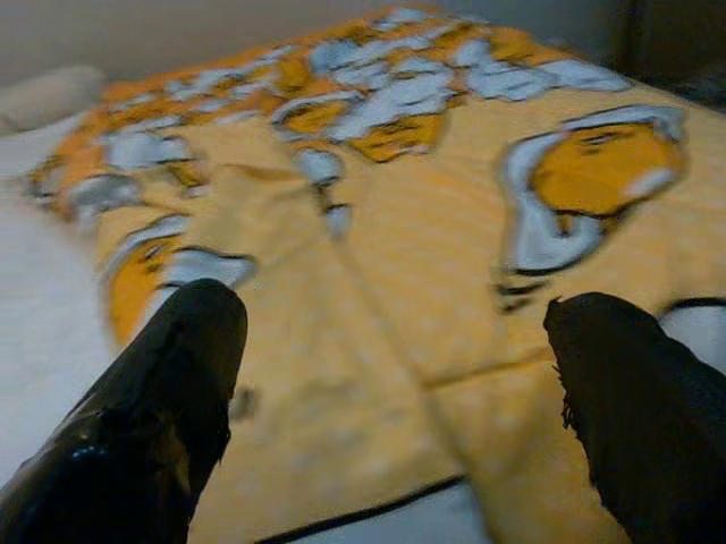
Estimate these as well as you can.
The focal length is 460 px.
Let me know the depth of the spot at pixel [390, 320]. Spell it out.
thirty-three centimetres
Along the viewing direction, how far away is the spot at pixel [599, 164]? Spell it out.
forty centimetres
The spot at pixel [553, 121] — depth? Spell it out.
forty-eight centimetres
